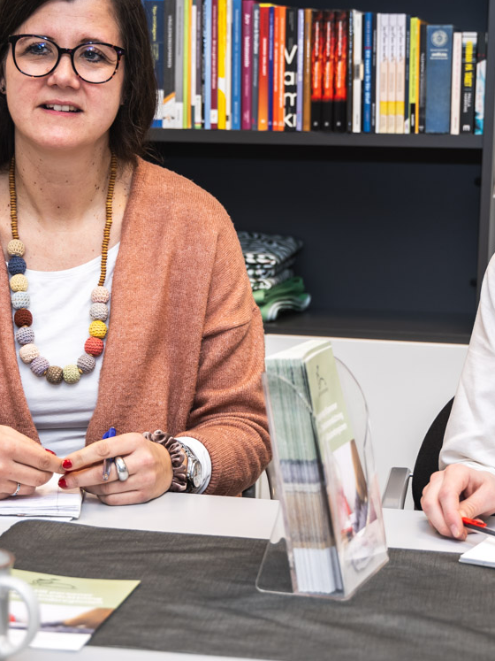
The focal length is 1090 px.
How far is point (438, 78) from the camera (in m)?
2.643
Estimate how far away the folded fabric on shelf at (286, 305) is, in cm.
286.9
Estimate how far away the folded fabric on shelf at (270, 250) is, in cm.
289.3
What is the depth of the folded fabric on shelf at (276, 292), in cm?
284.7
